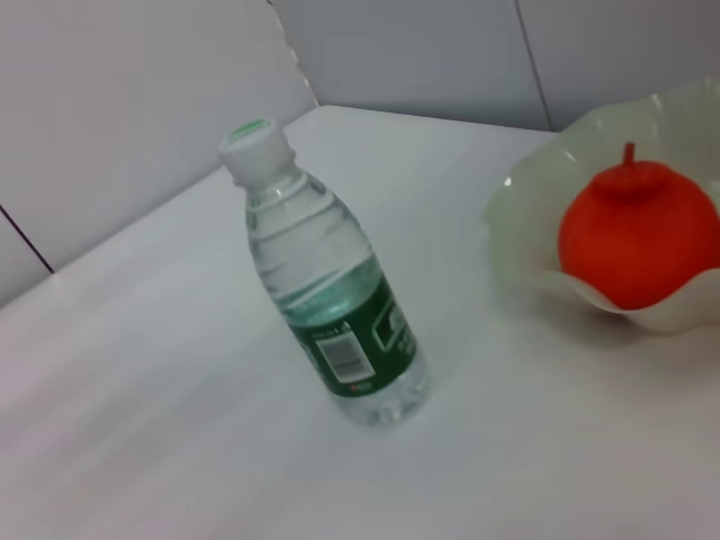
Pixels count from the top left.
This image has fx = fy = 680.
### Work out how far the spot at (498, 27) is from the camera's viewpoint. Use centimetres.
about 59.8cm

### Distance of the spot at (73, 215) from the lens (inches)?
about 31.8in

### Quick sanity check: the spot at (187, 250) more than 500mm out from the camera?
yes

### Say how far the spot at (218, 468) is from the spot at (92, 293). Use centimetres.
about 36.8cm

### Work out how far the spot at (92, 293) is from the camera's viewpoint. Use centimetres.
about 71.3cm

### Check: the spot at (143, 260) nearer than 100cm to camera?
yes

